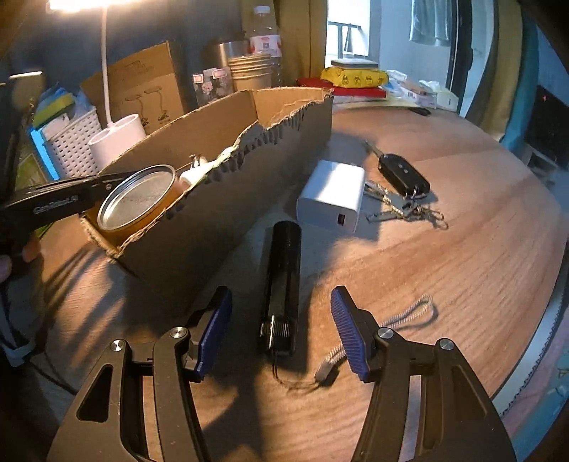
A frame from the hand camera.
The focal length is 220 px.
Q: In relation to the black cylinder at x=279, y=318, is the cardboard box at x=147, y=85 right or left in the image?
A: Left
Q: Moving the car key at x=408, y=182 horizontally to reach the cardboard box at x=147, y=85: right or left?
A: Left
Q: Please state how far the white charger at x=329, y=203 has to travel left/right, up/down and forward/back, in directions relative to the camera, to get to the car key at x=408, y=182.
A: 8.6 cm right / 2.7 cm up / 2.9 cm forward
Q: I need to know whether the black cylinder at x=279, y=318 is too wide for fingers that open to 4.7 cm. Is it? Answer yes or no.
A: No
Q: Is the white charger at x=329, y=203 narrower than 7 cm or not? Answer yes or no.
A: Yes
